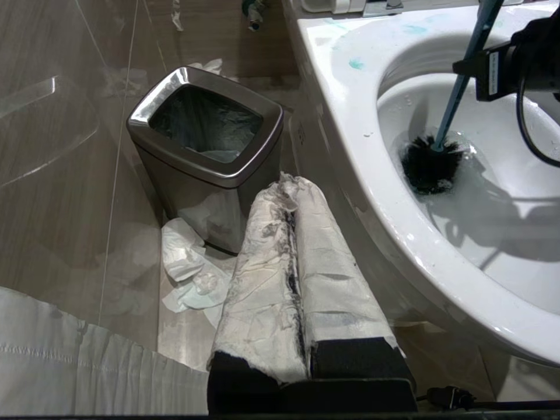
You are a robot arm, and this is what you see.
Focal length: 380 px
Input: Is the bowl seen at (344, 116) nearer to the camera than the point at (429, 193), or the other way round?
Output: the bowl seen at (344, 116)
Input: I need to know which of the point at (209, 243) and the point at (399, 264) is farther from the camera.
Output: the point at (209, 243)
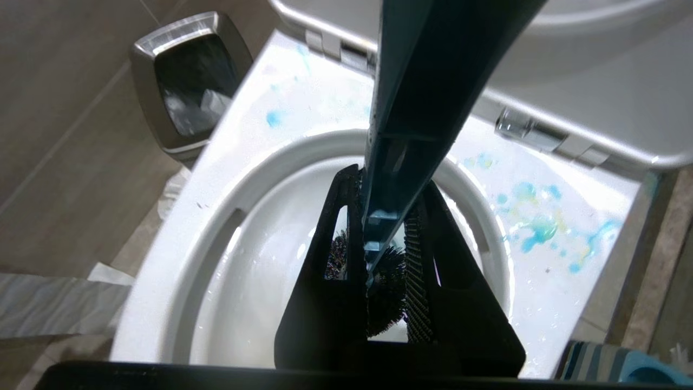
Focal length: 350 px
Input: Is the point at (557, 168) nearer to the camera than the point at (665, 85), or the other way round?
Output: the point at (665, 85)
Input: I need to know which of the point at (321, 315) and the point at (43, 114) is farther from the camera.
Output: the point at (43, 114)
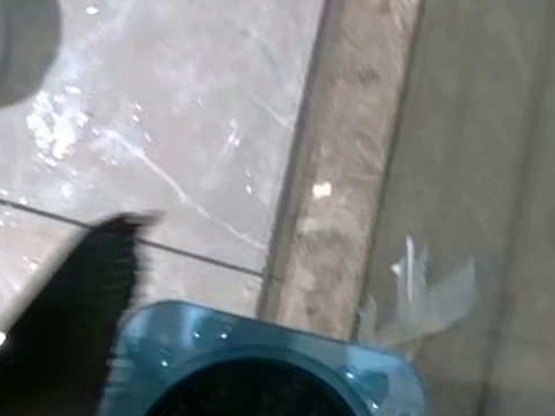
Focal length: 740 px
Input: Is the point at (149, 404) nearer to the camera than the point at (220, 170), or the other way round?
Output: the point at (149, 404)
Input: I need to know which of the point at (435, 42) and the point at (228, 367) is farther from the camera.
Output: the point at (435, 42)
